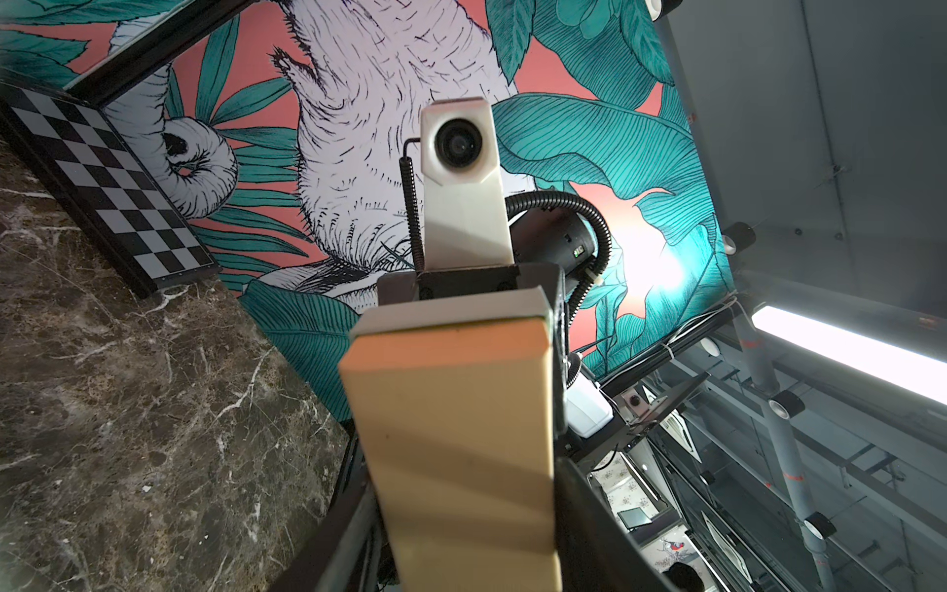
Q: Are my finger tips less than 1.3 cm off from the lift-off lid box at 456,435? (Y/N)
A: N.
